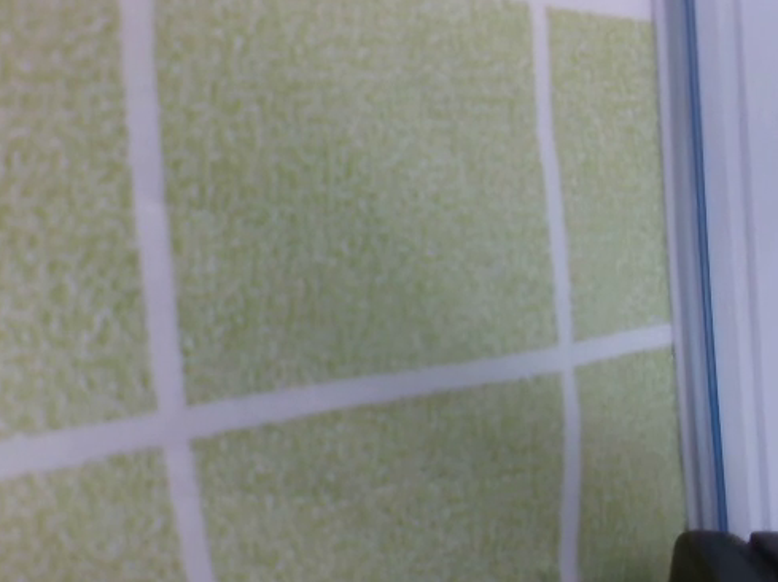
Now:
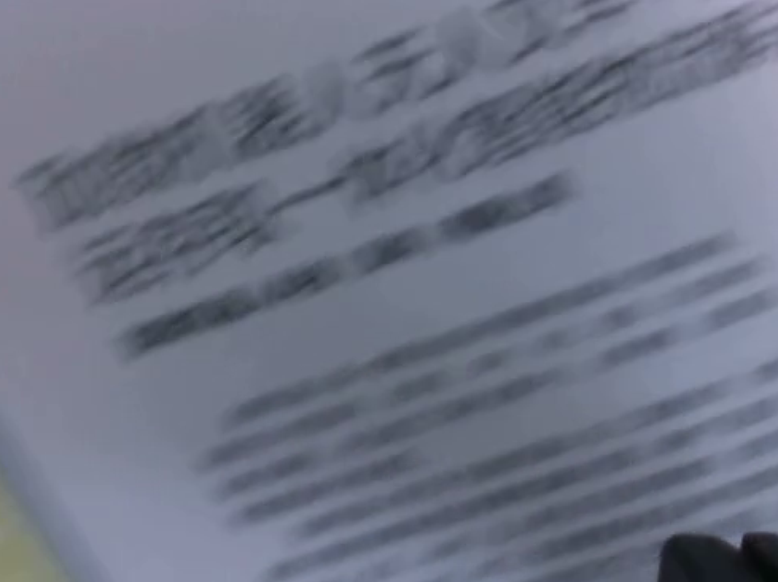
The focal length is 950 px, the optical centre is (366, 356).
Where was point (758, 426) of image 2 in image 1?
out of view
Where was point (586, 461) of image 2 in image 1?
out of view
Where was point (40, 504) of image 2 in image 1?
[704, 103]
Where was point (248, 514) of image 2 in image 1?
out of view
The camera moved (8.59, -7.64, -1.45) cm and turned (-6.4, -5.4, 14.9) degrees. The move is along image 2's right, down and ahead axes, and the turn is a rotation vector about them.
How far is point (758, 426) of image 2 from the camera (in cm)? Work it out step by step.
Same point in image 1: out of view, so can't triangulate
Depth ~ 12.9 cm
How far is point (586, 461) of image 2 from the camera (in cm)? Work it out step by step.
Same point in image 1: out of view, so can't triangulate
Depth ~ 12.8 cm
